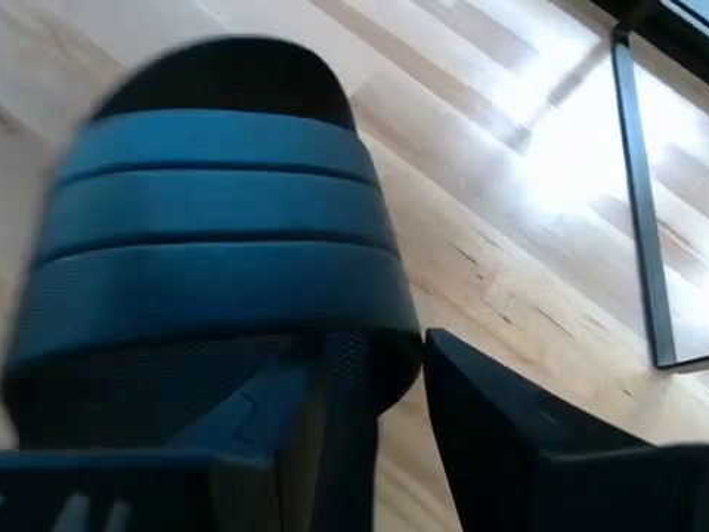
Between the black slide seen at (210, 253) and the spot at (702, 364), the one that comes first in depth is the black slide seen at (210, 253).
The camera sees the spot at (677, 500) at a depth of 3.9 cm.
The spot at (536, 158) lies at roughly 23.2 cm from the camera.
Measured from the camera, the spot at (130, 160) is 10.9 cm away.
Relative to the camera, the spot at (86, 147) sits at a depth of 11.5 cm.
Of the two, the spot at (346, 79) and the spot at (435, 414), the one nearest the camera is the spot at (435, 414).
